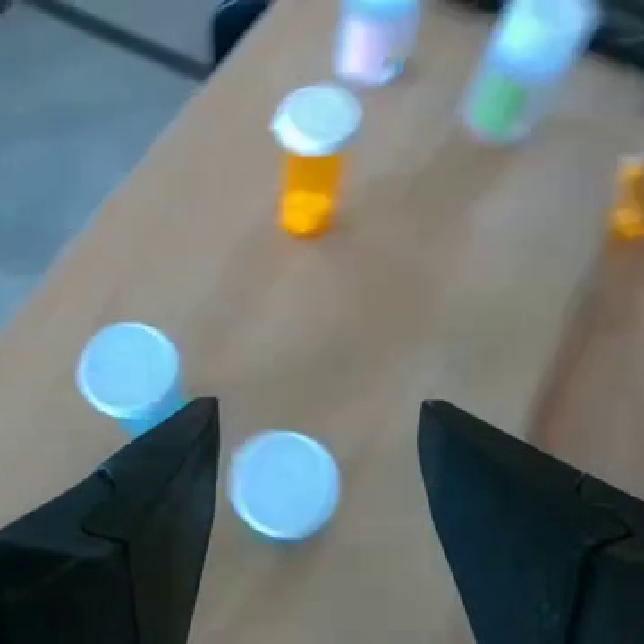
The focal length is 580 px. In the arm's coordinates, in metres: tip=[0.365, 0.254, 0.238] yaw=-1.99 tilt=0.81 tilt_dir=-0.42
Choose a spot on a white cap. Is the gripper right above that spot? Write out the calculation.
White cap: pixel (283, 467)
Going straight down, the gripper lands at: (316, 478)
Error right in the picture ≈ -0.009 m
Error up in the picture ≈ 0.003 m
Picture right, in the arm's axes = (cos(yaw), sin(yaw)) = (cos(-1.99), sin(-1.99)) = (-0.407, -0.913)
Picture up, in the arm's axes = (-sin(yaw), cos(yaw)) = (0.913, -0.407)
Move = error right * picture right + error up * picture up = -0.009 * (-0.407, -0.913) + 0.003 * (0.913, -0.407) = (0.006, 0.007) m
Goal = tip + move = (0.365, 0.254) + (0.006, 0.007) = (0.371, 0.261) m
Length of the move = sqrt(0.006^2 + 0.007^2) = 0.009 m
Lined up (within 0.02 m)? 0.009 < 0.02, so yes
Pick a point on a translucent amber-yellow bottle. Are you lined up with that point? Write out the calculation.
Translucent amber-yellow bottle: pixel (315, 124)
Going straight down, the gripper lands at: (316, 478)
Error right in the picture ≈ 0.003 m
Error up in the picture ≈ 0.119 m
Picture right, in the arm's axes = (cos(yaw), sin(yaw)) = (cos(-1.99), sin(-1.99)) = (-0.407, -0.913)
Picture up, in the arm's axes = (-sin(yaw), cos(yaw)) = (0.913, -0.407)
Move = error right * picture right + error up * picture up = 0.003 * (-0.407, -0.913) + 0.119 * (0.913, -0.407) = (0.107, -0.051) m
Goal = tip + move = (0.365, 0.254) + (0.107, -0.051) = (0.472, 0.203) m
Length of the move = sqrt(0.107^2 + (-0.051)^2) = 0.119 m
Lined up (within 0.02 m)? 0.119 >= 0.02, so no
